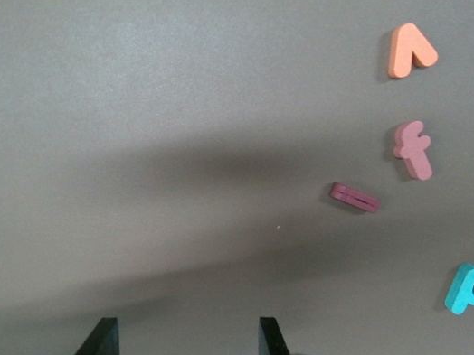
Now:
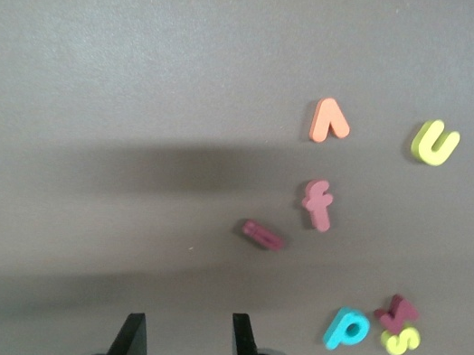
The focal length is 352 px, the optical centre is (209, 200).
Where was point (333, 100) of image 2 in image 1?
[412, 25]
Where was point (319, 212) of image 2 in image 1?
[417, 159]
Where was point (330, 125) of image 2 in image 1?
[413, 55]
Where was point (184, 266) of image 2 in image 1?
[274, 248]
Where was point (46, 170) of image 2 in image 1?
[115, 172]
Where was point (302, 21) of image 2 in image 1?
out of view
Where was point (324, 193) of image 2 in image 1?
[419, 136]
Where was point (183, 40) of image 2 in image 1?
[229, 0]
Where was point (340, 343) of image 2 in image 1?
[468, 305]
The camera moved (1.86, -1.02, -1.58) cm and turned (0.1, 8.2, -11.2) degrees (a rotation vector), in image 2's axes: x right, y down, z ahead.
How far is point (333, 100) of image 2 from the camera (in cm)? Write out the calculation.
In image 1: (412, 25)
Lens distortion: small
Corrected for the turn = (412, 25) rotated by (-0.1, -8.2, 11.2) degrees = (377, 73)
Disparity in x = 377 - 333 = 44 px
Pixels from centre = 377 - 209 = 168 px
Depth = (focal length * move right - pixels from centre * move ahead) / disparity = (352 * 1.86 - 168 * (-1.58)) / 44 = (654.72 - (-265.44)) / 44 = 920.16 / 44 = 20.9 cm
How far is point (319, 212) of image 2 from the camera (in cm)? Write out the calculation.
In image 1: (417, 159)
Lens distortion: small
Corrected for the turn = (417, 159) rotated by (-0.1, -8.2, 11.2) degrees = (358, 196)
Disparity in x = 358 - 319 = 39 px
Pixels from centre = 358 - 209 = 149 px
Depth = (focal length * move right - pixels from centre * move ahead) / disparity = (352 * 1.86 - 149 * (-1.58)) / 39 = (654.72 - (-235.42)) / 39 = 890.14 / 39 = 22.8 cm
